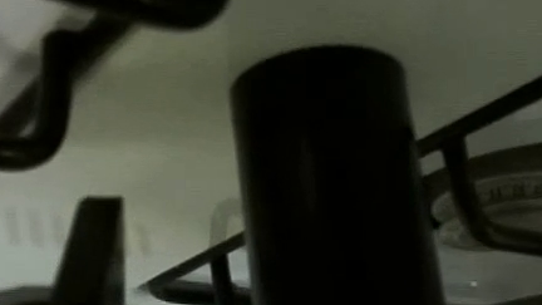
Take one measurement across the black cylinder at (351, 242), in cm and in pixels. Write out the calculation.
True size ~ 3.8 cm
Edges: (249, 257), (431, 232)
Size in the image = sqrt((431 - 249)**2 + (257 - 232)**2) = 184 px
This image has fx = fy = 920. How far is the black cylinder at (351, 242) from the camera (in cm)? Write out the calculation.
Distance from the camera = focal length * true size / size in the image = 920 * 3.8 / 184 = 19.0 cm
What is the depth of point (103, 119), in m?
0.222
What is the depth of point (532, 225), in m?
0.330
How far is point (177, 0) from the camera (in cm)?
13.1
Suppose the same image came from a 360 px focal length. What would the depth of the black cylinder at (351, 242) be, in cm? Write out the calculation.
Distance from the camera = focal length * true size / size in the image = 360 * 3.8 / 184 = 7.4 cm
